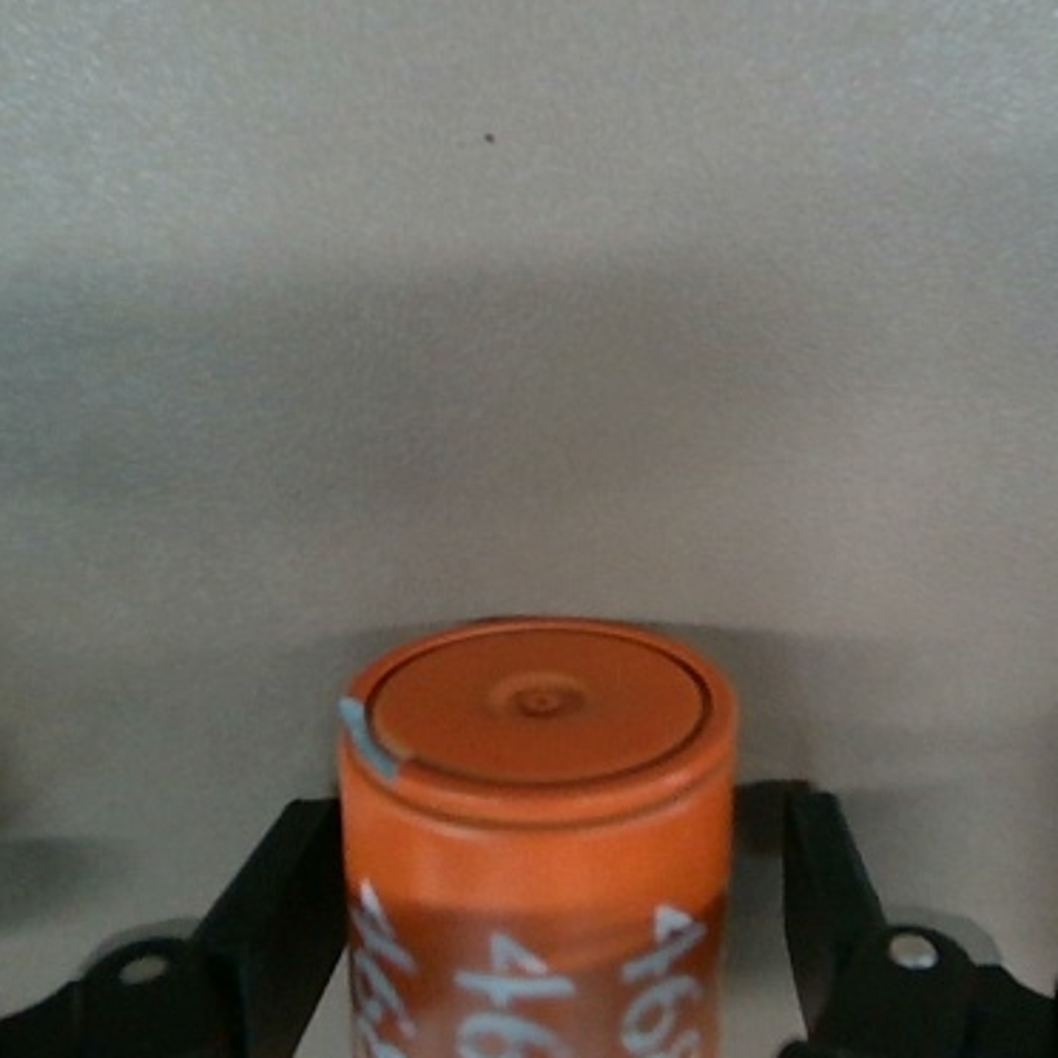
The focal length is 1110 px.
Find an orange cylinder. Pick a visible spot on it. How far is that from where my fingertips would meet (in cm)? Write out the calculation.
Where the fingertips would meet: at (565, 847), depth ≈ 16.4 cm
Orange cylinder: at (541, 834), depth ≈ 11.0 cm
Ahead = object depth − fingertip depth = 11.0 − 16.4 = -5.4 cm
Right of the fingertips ≈ 0.1 cm
Down from the fingertips ≈ -2.2 cm
Straight-line distance = √(ahead² + right² + down²) = √((-5.4)² + 0.1² + (-2.2)²) = 5.8 cm
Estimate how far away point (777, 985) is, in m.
0.160
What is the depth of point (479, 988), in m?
0.114
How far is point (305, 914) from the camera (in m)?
0.139
